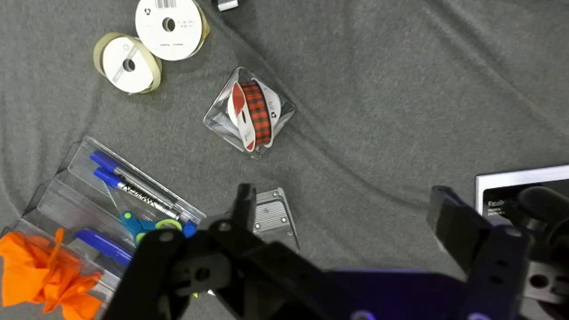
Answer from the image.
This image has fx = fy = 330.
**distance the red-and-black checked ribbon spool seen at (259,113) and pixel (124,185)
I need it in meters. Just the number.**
0.308

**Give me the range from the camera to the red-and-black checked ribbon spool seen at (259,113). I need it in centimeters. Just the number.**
40.9

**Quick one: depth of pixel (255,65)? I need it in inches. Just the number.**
19.9

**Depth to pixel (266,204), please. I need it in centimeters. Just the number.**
57.3

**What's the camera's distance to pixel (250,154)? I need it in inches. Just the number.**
21.8

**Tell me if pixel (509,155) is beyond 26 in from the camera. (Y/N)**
N.

